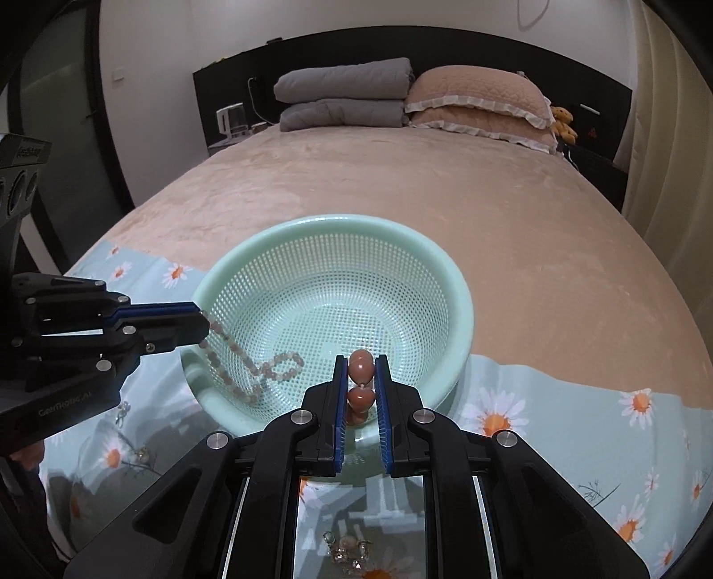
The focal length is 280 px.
From where the picture was taken, the surface at (257, 127) is about 133.8 centimeters away.
When the surface at (318, 103) and the surface at (481, 83) are compared by camera distance, the farther is the surface at (318, 103).
Checking the surface at (584, 244) against the surface at (545, 441), the one with less depth is the surface at (545, 441).
Along the camera's viewing axis, the surface at (312, 501) is 15.0 centimeters out.
The image puts the surface at (310, 258) at a depth of 26.9 centimeters.
The surface at (584, 244) and the surface at (545, 441) sit about 36.6 centimeters from each other.
As the crow flies, the surface at (312, 501) to the surface at (257, 127) is 174.6 centimeters.
